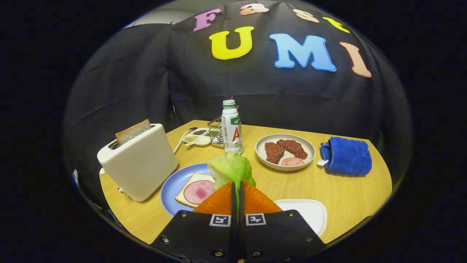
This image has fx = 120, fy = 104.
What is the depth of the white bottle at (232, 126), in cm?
37.3
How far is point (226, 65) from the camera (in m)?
0.58
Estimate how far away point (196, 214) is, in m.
0.06
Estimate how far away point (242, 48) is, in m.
0.50
